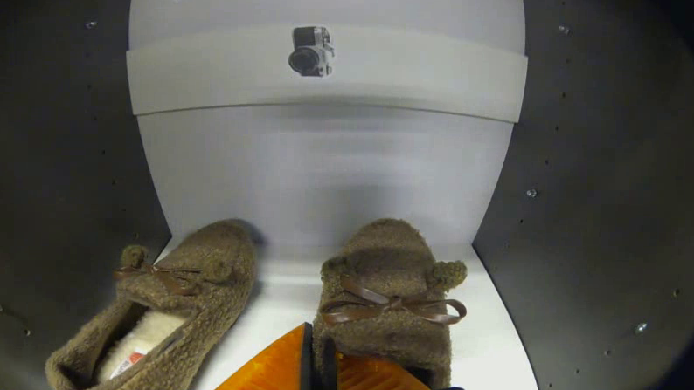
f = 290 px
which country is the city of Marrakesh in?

Marrakesh is in Morocco.

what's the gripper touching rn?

It looks to be touching the brown fuzzy slipper on the right.

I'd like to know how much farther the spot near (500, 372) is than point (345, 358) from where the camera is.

5.7 centimetres

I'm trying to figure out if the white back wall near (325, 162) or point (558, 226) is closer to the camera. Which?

point (558, 226)

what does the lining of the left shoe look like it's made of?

cream fleece or faux fur

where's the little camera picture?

It's on the white strip across the upper part of the back wall.

